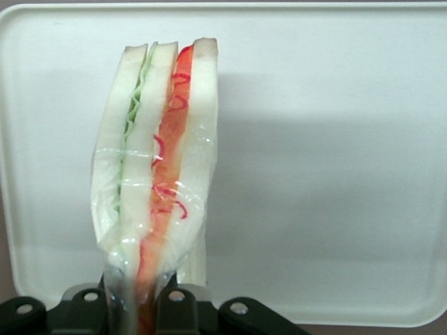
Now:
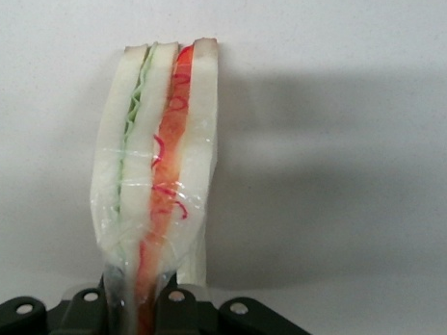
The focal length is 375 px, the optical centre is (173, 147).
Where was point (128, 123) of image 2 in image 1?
moved
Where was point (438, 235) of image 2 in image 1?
[406, 222]
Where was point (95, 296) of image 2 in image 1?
on the gripper
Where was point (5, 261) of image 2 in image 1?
[87, 232]
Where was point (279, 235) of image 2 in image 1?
[297, 218]
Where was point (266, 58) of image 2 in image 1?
[296, 93]
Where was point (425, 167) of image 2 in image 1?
[398, 172]
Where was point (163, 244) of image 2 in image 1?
moved
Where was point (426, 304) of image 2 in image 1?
[397, 274]
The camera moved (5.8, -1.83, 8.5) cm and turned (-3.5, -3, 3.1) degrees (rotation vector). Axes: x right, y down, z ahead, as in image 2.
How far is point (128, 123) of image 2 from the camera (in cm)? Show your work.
Match in image 1: it moved, so can't triangulate
Estimated depth: about 15.5 cm
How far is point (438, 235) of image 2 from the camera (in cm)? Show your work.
Match in image 1: (406, 222)
Lens distortion: small
With the camera's turn undone = (406, 222) rotated by (3.5, 3, -3.1) degrees = (435, 187)
Parallax in y = 187 - 235 = -48 px
Pixels from centre = 187 - 147 = 40 px
Depth = (focal length * move down - pixels from centre * move ahead) / parallax = (375 * (-1.83) - 40 * 8.5) / (-48) = (-686.25 - 340) / (-48) = -1026.25 / (-48) = 21.4 cm
